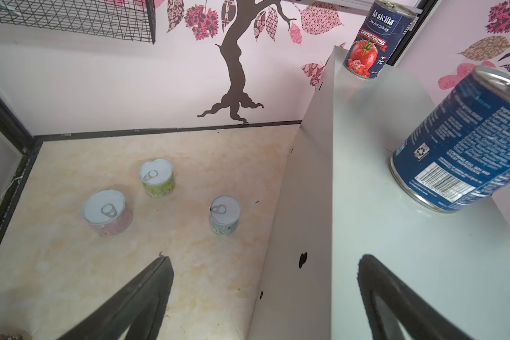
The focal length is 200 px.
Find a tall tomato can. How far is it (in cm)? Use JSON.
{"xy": [390, 18], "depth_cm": 32.3}
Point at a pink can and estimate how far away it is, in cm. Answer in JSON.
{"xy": [107, 214], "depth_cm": 40.4}
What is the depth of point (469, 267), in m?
0.176
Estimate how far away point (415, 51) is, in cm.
72.9
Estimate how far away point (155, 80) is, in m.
0.571
